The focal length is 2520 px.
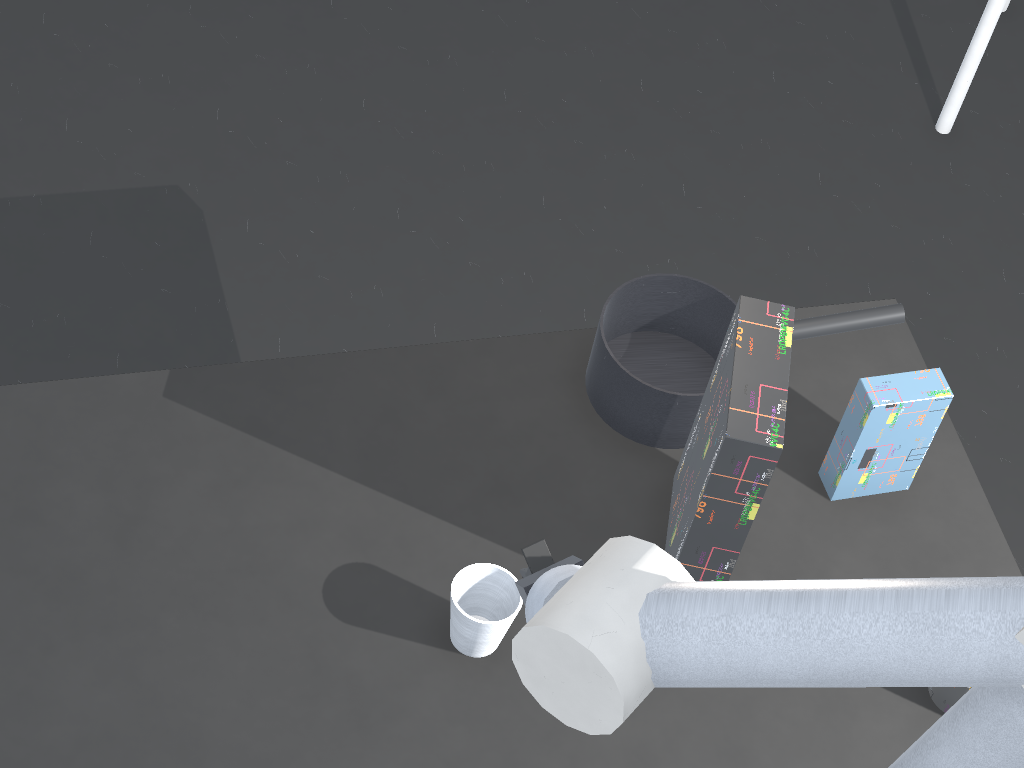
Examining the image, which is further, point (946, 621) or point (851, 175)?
point (851, 175)

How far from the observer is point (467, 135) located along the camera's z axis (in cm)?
430.0

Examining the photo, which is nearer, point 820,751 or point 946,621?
point 946,621

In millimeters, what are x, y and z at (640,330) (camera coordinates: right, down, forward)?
(142, -59, 2796)

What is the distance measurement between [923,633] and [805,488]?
0.983 m

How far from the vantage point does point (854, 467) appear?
265.5cm

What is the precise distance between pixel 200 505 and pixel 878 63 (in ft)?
7.794

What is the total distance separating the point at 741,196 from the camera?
14.173ft

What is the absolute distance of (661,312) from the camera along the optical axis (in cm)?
277.8

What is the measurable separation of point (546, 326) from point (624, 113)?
53.0 cm

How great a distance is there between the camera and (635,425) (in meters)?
2.683

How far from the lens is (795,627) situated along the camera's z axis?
1750 mm

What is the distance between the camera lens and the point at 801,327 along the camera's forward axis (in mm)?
2707

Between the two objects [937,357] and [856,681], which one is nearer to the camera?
[856,681]

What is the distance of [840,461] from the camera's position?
266.1 cm

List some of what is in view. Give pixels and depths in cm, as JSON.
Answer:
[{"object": "cup", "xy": [482, 608], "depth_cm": 251.3}]

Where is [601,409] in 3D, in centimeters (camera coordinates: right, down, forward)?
(9.6, 2.7, 270.7)

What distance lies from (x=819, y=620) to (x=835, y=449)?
0.937m
